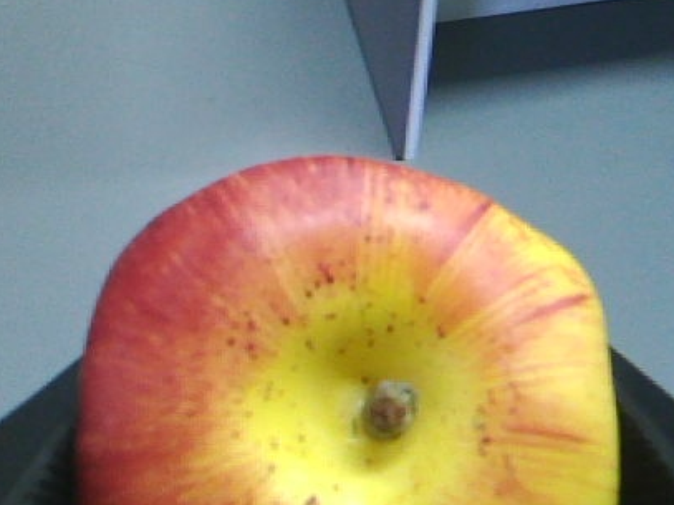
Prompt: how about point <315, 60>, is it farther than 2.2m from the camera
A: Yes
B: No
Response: B

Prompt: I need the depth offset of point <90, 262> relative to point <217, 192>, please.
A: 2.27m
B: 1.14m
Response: B

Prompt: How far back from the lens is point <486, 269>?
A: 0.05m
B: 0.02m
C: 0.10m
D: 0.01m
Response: C

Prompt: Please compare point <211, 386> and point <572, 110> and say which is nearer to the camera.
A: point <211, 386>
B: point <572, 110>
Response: A

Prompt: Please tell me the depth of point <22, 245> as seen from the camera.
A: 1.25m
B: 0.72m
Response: A

